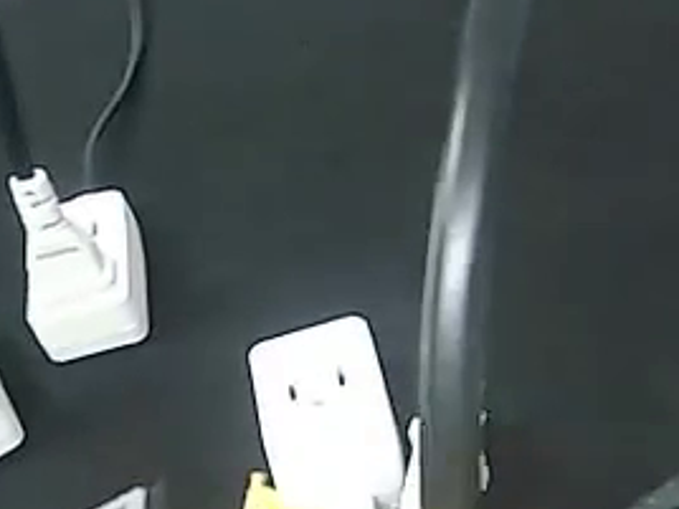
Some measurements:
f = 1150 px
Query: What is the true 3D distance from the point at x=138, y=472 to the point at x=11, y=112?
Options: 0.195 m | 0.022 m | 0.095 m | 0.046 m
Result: 0.095 m
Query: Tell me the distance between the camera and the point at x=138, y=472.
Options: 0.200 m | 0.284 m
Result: 0.284 m
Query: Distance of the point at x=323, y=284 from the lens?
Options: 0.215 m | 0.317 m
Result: 0.317 m
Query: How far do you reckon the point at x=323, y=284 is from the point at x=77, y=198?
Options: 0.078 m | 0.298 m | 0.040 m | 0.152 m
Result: 0.078 m
